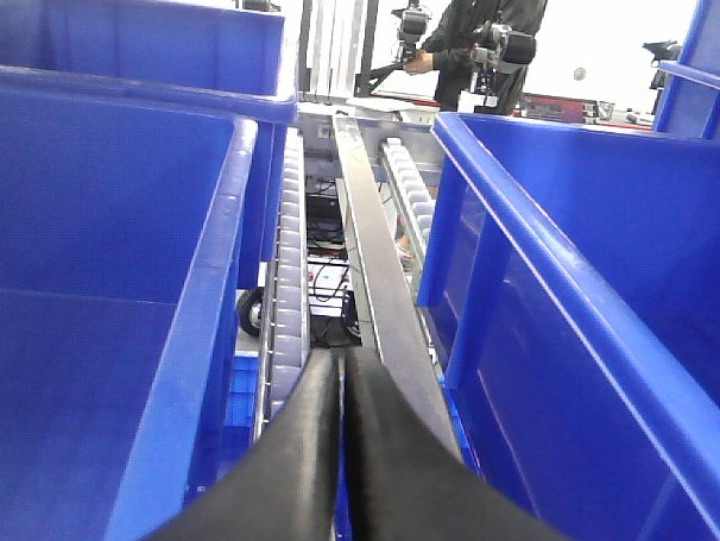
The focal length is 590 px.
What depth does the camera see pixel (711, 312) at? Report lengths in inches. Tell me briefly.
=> Pixel (711, 312) lies at roughly 22.0 inches from the camera.
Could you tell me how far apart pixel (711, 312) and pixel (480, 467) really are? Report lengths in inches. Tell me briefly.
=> The segment joining pixel (711, 312) and pixel (480, 467) has a length of 12.6 inches.
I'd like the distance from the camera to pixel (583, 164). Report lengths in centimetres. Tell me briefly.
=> Measured from the camera, pixel (583, 164) is 47.3 centimetres away.
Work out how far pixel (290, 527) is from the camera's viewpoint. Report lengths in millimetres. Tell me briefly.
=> Seen from the camera, pixel (290, 527) lies at a depth of 61 millimetres.
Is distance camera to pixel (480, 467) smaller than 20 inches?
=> Yep
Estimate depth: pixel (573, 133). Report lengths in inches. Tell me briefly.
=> The depth of pixel (573, 133) is 18.1 inches.
